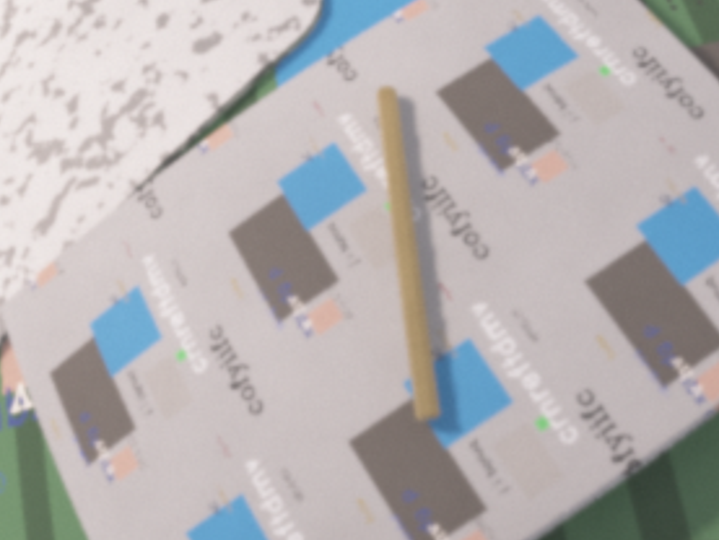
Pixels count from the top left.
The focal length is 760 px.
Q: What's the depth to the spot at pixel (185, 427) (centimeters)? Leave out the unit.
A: 16.0
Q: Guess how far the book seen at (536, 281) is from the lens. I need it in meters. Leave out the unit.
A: 0.148
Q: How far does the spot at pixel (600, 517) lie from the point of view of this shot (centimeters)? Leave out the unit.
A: 14.2
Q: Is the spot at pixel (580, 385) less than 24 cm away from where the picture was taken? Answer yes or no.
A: Yes.
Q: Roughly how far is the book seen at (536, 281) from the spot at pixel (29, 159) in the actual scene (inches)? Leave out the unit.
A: 6.3
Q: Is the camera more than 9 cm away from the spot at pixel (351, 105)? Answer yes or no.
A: Yes.
